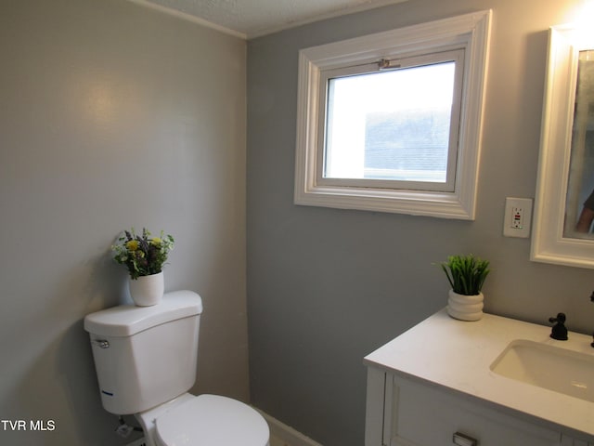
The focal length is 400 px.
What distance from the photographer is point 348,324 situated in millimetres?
1752

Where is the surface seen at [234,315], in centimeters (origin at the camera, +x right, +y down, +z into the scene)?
(-33, 49, 213)

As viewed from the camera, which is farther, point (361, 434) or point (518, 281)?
point (361, 434)

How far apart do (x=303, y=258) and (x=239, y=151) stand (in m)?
0.65

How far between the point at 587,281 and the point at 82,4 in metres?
1.93

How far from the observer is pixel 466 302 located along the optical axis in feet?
4.21

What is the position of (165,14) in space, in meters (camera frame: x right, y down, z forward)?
(-0.56, -0.88, 1.69)

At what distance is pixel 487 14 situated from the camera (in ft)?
4.24

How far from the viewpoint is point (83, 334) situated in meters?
1.56

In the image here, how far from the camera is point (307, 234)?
73.5 inches

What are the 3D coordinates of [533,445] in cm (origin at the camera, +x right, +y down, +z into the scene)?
(50, 47, 84)

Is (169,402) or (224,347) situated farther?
(224,347)

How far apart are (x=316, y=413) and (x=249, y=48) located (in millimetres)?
1825

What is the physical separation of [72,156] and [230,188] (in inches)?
29.8

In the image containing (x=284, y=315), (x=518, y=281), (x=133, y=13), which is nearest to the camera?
(x=518, y=281)

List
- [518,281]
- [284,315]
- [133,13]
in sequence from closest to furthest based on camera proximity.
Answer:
[518,281]
[133,13]
[284,315]

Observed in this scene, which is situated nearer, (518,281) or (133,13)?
(518,281)

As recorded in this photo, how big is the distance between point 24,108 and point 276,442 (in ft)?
6.03

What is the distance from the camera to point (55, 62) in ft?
4.61

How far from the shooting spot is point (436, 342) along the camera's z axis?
1.14 meters

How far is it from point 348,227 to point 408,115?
516 mm

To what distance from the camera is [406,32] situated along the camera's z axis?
1.48 meters

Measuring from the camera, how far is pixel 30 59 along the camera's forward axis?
135 centimetres
